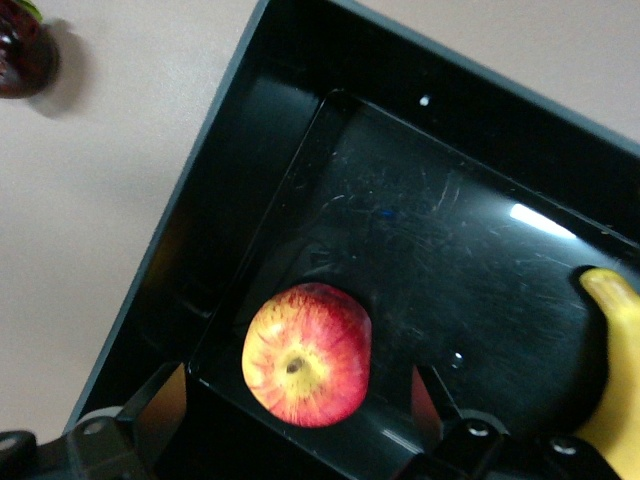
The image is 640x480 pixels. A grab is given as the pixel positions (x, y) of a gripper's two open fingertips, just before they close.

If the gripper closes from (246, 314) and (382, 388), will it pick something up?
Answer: Yes

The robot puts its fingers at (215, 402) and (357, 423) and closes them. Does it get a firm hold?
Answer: No

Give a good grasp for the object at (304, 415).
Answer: [[247, 303], [384, 391]]

